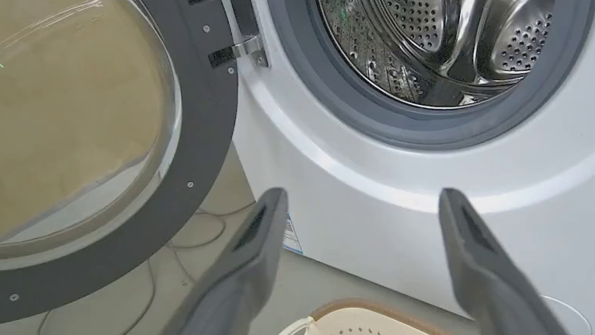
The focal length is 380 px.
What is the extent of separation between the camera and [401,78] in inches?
29.34

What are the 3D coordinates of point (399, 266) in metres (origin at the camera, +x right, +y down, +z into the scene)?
(0.158, 0.153, 0.573)

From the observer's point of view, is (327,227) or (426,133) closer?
(426,133)

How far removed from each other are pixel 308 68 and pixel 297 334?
354 millimetres

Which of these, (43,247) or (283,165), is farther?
(283,165)

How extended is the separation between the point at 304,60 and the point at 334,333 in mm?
357

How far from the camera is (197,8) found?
1.482 ft

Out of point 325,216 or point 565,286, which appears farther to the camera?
point 325,216

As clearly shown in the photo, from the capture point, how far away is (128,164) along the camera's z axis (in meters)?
0.46

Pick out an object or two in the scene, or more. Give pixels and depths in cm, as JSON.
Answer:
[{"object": "laundry basket", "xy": [357, 307], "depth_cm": 48.2}]

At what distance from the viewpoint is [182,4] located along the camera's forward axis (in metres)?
0.44

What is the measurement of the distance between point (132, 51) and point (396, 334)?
17.54 inches

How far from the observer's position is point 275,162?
610 mm

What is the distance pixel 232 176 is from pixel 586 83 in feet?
3.02

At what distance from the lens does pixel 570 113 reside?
1.045 ft

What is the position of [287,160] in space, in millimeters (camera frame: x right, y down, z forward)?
(-13, -11, 589)

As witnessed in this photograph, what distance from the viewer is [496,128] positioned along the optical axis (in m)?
0.37

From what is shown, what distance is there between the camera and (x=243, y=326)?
0.08 m
